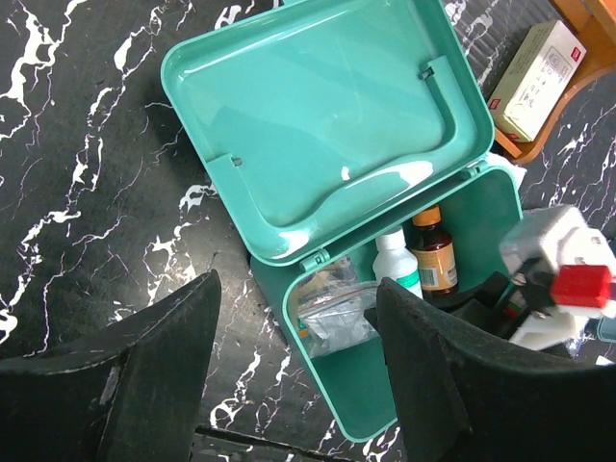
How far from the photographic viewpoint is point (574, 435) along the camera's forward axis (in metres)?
0.045

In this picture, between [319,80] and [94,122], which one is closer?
[319,80]

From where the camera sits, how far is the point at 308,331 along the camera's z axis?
34.1 centimetres

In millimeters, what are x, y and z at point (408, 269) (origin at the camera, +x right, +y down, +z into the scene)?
(107, 36, 377)

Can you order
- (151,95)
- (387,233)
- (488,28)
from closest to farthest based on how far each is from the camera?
1. (151,95)
2. (387,233)
3. (488,28)

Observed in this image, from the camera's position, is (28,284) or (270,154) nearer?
(270,154)

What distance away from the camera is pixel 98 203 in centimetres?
31.1

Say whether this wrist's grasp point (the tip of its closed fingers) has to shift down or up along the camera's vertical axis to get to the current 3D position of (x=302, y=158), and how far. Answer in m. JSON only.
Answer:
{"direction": "up", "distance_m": 0.073}

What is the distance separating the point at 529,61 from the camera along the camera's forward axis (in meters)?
0.394

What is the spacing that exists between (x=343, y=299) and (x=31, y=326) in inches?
10.36

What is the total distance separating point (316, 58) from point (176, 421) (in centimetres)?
25.6

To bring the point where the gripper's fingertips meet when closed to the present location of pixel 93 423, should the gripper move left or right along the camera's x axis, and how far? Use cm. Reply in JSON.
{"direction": "left", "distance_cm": 3.2}

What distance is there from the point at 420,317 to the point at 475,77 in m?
0.410

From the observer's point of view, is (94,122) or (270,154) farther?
(94,122)

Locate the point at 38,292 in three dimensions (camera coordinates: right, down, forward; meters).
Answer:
(-0.216, 0.048, 0.308)

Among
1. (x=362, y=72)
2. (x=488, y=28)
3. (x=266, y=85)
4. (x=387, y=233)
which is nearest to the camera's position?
(x=266, y=85)

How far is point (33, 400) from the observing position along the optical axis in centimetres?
5.0

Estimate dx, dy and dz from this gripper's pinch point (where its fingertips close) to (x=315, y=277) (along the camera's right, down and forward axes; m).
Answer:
(0.015, 0.021, 0.196)

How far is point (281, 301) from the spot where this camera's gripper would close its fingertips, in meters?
0.113

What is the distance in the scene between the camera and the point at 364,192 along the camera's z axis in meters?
0.275

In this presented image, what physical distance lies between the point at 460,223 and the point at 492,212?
1.90 inches

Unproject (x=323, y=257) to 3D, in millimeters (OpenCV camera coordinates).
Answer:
(15, 16, 247)

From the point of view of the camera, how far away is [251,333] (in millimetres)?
382

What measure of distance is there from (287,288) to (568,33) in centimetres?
40.5

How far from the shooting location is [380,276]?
1.272 ft

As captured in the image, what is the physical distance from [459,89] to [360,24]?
94mm

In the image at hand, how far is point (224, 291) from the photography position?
363mm
